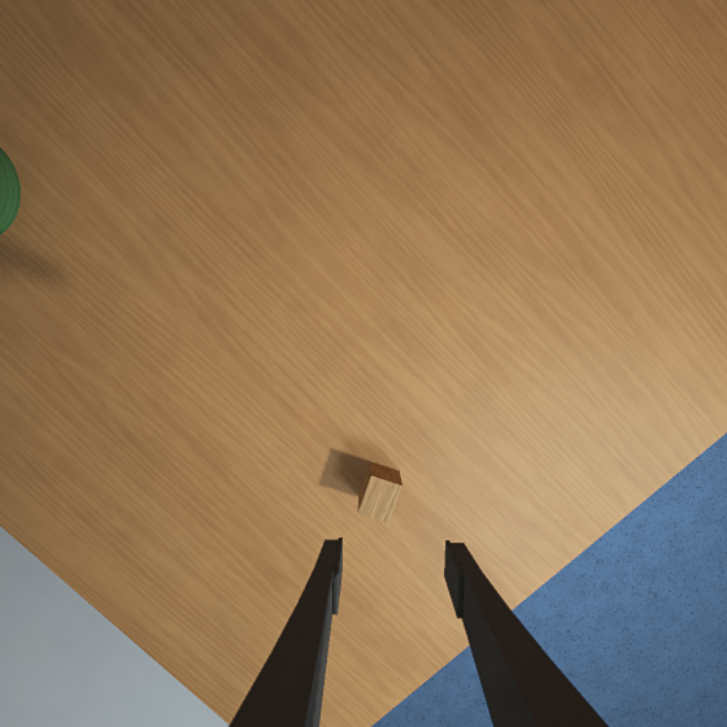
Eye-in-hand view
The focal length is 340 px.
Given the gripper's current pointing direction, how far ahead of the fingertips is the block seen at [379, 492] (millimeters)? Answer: Around 162 millimeters to go.
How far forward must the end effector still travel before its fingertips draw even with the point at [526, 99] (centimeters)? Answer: Looks like 18.0 centimeters.
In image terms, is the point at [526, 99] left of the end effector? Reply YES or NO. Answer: NO
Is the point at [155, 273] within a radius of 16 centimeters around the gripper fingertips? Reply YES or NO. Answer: NO
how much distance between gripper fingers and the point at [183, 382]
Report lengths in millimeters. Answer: About 258 millimeters.
